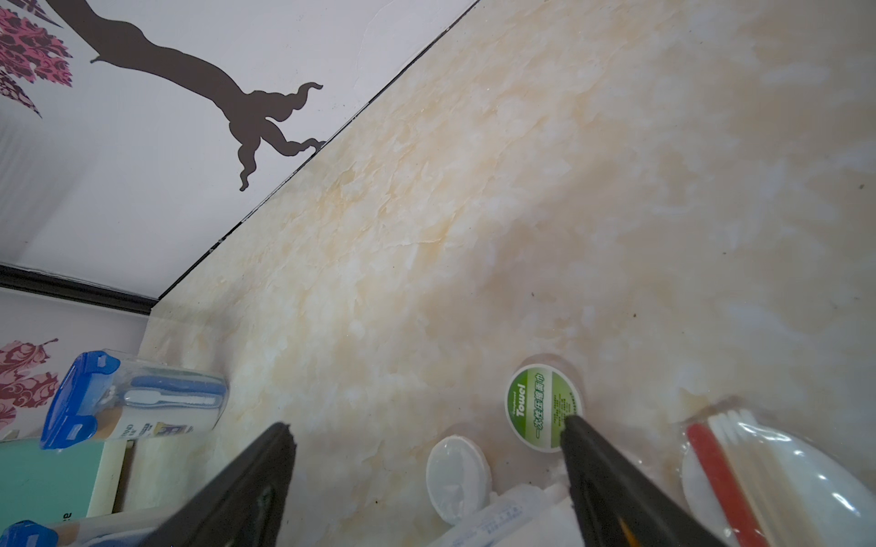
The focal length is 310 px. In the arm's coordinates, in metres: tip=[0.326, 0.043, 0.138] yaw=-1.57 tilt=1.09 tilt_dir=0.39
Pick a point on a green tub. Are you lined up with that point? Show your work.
Green tub: at (544, 406)
Spot straight below the gripper: (550, 441)
Offset right in the image ≈ -0.001 m
Offset up in the image ≈ 0.018 m
Image right, in the arm's axes = (cos(yaw), sin(yaw)) = (cos(-1.57), sin(-1.57)) = (0.001, -1.000)
Image up, in the arm's axes = (-sin(yaw), cos(yaw)) = (1.000, 0.001)
Move = offset right × image right + offset up × image up = -0.001 × (0.001, -1.000) + 0.018 × (1.000, 0.001) = (0.018, 0.001) m
Goal = tip + move = (0.326, 0.043) + (0.018, 0.001) = (0.344, 0.044) m
Distance to move = √(0.018² + 0.001²) = 0.018 m
Lined up (within 0.02 m)? 0.018 < 0.02, so yes
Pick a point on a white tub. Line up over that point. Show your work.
White tub: at (456, 479)
Spot straight below the gripper: (550, 441)
Offset right in the image ≈ -0.063 m
Offset up in the image ≈ -0.021 m
Image right, in the arm's axes = (cos(yaw), sin(yaw)) = (cos(-1.57), sin(-1.57)) = (0.001, -1.000)
Image up, in the arm's axes = (-sin(yaw), cos(yaw)) = (1.000, 0.001)
Move = offset right × image right + offset up × image up = -0.063 × (0.001, -1.000) + (-0.021) × (1.000, 0.001) = (-0.021, 0.063) m
Goal = tip + move = (0.326, 0.043) + (-0.021, 0.063) = (0.305, 0.106) m
Distance to move = √((-0.021)² + 0.063²) = 0.066 m
Lined up already (within 0.02 m)? 0.066 ≥ 0.02, so no
